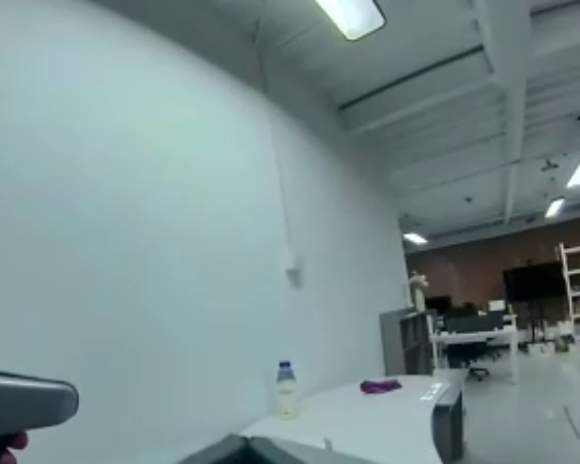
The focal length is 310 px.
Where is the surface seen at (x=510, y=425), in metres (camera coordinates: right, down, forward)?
(1.974, 1.575, 2.141)

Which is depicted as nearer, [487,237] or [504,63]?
[504,63]

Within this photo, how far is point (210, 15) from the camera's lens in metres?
1.154

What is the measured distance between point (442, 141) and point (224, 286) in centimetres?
294.9

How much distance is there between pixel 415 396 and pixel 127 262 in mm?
931

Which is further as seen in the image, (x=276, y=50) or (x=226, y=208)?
(x=276, y=50)

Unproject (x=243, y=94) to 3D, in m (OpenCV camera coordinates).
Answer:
(-0.170, -0.538, 1.184)

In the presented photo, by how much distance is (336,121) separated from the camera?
203.1 cm

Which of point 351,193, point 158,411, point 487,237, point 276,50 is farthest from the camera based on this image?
point 487,237

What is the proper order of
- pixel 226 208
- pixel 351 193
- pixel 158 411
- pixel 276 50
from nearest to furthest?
pixel 158 411, pixel 226 208, pixel 276 50, pixel 351 193

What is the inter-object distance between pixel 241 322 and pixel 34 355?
550mm

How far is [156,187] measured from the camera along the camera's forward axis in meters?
0.735

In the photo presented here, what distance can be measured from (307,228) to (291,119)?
0.544m

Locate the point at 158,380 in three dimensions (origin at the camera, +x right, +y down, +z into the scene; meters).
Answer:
(-0.286, 0.322, 0.597)

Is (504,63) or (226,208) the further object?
(504,63)

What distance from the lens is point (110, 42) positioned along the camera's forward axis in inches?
28.34

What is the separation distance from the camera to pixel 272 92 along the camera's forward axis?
1388mm

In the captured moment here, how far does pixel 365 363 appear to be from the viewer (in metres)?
1.550

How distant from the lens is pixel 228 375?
30.36 inches

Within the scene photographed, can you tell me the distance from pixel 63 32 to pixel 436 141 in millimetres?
3118

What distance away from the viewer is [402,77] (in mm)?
2068

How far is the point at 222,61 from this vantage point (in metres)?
1.135

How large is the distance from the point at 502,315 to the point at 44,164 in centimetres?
482.2
